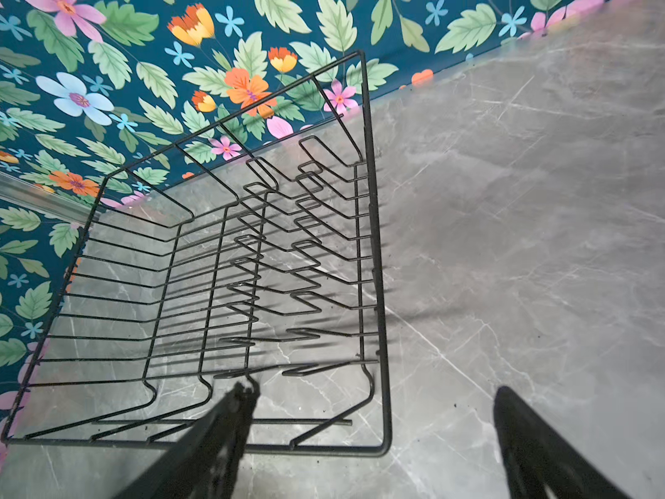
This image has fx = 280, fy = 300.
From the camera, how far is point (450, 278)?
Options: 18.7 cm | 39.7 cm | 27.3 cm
27.3 cm
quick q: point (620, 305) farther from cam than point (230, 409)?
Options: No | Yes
Yes
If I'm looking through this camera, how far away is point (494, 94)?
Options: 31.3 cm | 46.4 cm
31.3 cm
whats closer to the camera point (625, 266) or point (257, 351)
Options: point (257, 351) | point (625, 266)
point (625, 266)
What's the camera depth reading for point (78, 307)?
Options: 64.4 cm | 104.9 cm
64.4 cm
